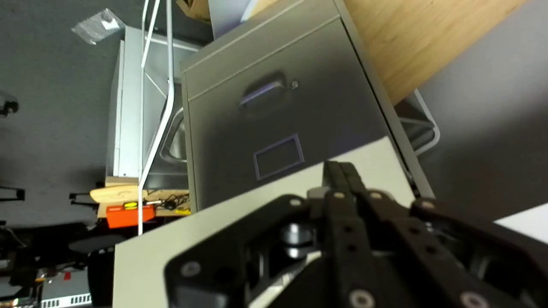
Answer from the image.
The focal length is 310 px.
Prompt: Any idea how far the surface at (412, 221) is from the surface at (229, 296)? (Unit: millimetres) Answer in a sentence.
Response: The vector from the surface at (412, 221) to the surface at (229, 296) has a length of 62 millimetres.

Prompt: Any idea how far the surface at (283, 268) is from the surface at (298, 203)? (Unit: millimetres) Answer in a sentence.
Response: The vector from the surface at (283, 268) to the surface at (298, 203) has a length of 25 millimetres.

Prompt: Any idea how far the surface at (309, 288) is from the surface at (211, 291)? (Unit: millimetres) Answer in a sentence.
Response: The vector from the surface at (309, 288) to the surface at (211, 291) has a length of 26 millimetres.

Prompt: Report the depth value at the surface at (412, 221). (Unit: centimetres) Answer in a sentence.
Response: The surface at (412, 221) has a depth from the camera of 10.2 centimetres.

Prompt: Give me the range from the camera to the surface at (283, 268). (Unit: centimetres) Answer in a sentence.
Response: The estimated depth of the surface at (283, 268) from the camera is 11.8 centimetres.

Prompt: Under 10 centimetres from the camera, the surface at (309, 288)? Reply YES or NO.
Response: YES

